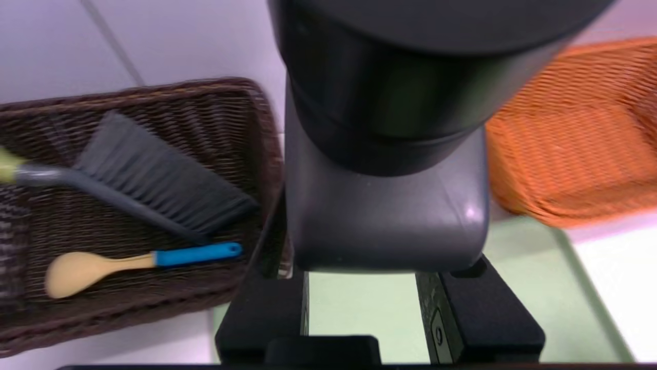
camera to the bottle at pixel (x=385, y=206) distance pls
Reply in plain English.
6.9 centimeters.
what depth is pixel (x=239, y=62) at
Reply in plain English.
Roughly 29.4 centimeters from the viewpoint.
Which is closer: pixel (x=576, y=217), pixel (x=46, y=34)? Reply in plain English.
Pixel (x=46, y=34), it seems.
